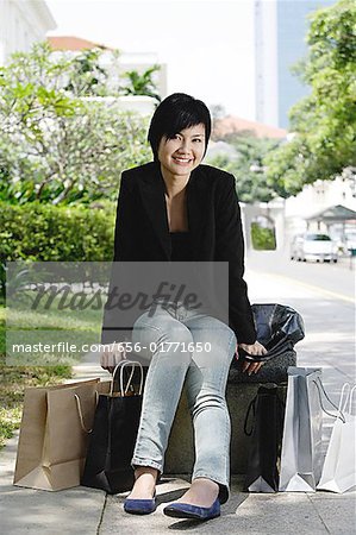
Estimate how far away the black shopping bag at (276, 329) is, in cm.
530.5
